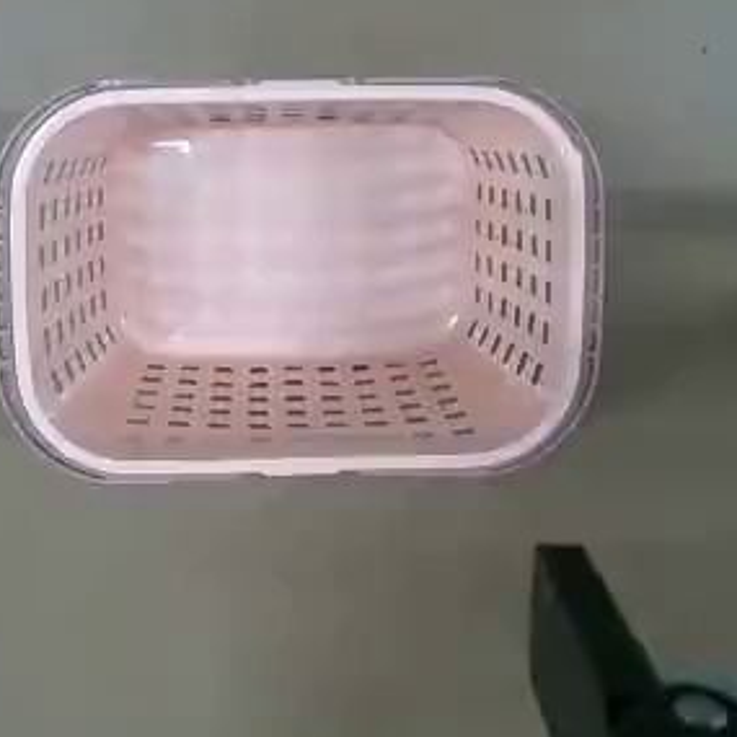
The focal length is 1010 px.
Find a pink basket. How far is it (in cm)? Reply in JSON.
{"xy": [259, 277], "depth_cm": 66.6}
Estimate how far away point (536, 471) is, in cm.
69.4
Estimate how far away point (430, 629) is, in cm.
70.3
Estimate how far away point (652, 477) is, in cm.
69.7
